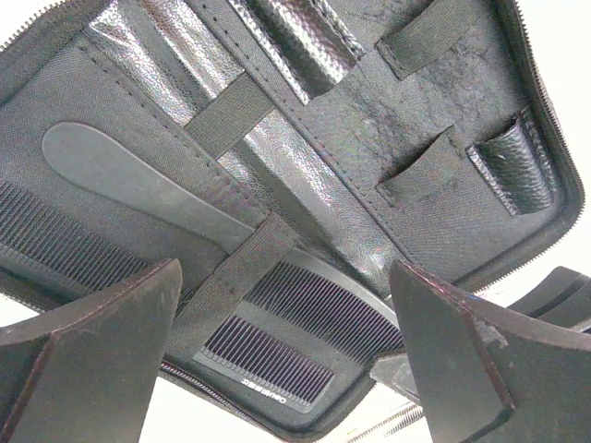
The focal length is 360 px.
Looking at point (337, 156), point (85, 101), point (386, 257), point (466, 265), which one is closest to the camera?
point (85, 101)

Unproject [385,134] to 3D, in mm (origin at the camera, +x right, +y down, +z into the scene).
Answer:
(43, -40, 158)

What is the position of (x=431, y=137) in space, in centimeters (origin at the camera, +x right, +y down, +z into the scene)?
(6.5, -4.0, 16.4)

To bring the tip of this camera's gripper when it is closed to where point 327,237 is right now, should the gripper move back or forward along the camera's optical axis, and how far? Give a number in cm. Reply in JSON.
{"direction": "forward", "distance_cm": 1.8}

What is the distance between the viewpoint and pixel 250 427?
0.658 ft

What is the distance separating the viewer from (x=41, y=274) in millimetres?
132

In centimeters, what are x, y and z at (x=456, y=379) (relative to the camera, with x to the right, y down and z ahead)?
(4.3, 4.0, 9.3)

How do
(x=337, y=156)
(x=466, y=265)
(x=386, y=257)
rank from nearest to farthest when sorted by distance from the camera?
(x=337, y=156)
(x=386, y=257)
(x=466, y=265)

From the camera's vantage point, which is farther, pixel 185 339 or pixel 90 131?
pixel 185 339

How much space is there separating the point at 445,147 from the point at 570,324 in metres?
0.100

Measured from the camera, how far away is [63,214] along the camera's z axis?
0.426 feet

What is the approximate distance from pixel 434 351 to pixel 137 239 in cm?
11.3

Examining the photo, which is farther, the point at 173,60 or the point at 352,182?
the point at 352,182

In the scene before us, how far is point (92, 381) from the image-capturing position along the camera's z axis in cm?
8.5

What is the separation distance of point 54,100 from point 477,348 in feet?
0.474

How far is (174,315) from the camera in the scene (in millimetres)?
147

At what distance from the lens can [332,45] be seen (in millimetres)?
134

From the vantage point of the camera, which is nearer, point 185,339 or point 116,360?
point 116,360

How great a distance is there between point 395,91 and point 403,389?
0.148 meters

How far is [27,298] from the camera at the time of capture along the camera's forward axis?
0.132 metres

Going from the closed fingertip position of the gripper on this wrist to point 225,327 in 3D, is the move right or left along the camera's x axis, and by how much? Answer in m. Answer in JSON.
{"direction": "left", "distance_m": 0.027}

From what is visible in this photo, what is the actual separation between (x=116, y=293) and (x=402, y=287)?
0.320 feet

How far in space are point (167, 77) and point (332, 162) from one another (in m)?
0.073

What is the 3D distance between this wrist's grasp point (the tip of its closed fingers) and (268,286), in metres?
0.021

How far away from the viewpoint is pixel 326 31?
5.19 inches

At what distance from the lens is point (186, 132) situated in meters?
0.135

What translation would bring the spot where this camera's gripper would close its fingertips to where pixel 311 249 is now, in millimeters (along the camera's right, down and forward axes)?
(12, -7, 19)
